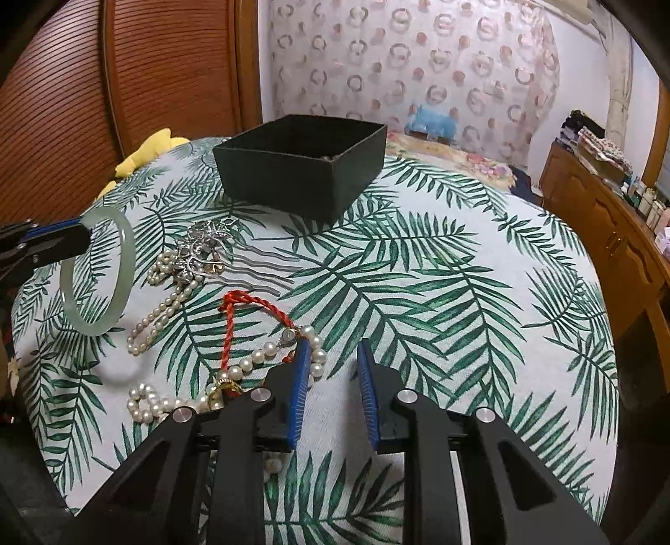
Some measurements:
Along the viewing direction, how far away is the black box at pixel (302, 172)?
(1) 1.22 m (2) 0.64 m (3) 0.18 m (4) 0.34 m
3
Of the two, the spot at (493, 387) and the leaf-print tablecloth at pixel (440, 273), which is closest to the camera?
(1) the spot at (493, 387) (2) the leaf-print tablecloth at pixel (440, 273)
1
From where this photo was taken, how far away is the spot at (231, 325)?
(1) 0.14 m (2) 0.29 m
1
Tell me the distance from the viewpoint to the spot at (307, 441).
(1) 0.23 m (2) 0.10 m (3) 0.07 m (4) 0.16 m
2
